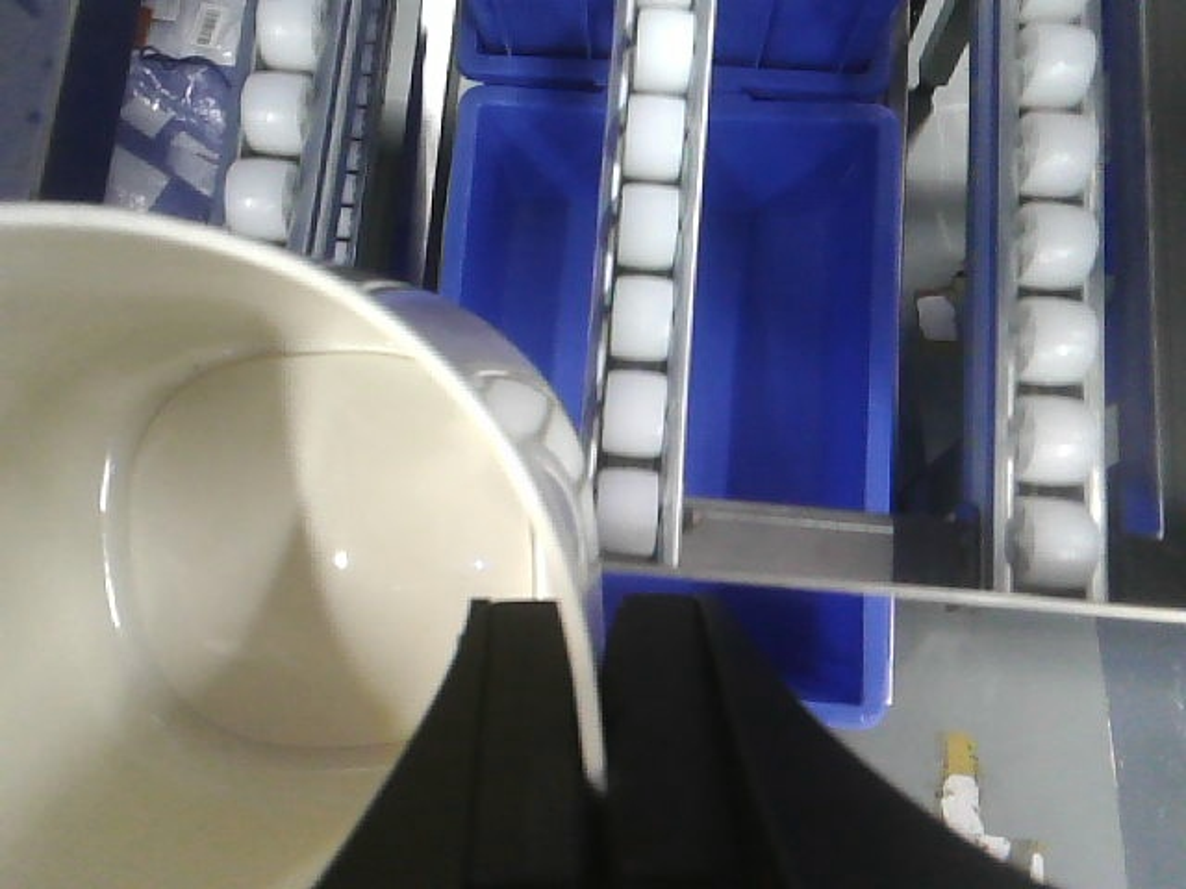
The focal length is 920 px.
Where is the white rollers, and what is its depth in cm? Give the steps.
Pixel: (642, 241)
Edges: (600, 273), (676, 279)
Size in pixels = √((676 − 600)² + (279 − 273)²) = 76 px
Actual size ≈ 2.8 cm
Distance from the camera = focal length × actual size / size in pixels = 920 × 2.8 / 76 = 33.9 cm
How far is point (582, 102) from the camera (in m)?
0.736
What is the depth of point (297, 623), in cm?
17.8
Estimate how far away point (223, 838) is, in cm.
16.0
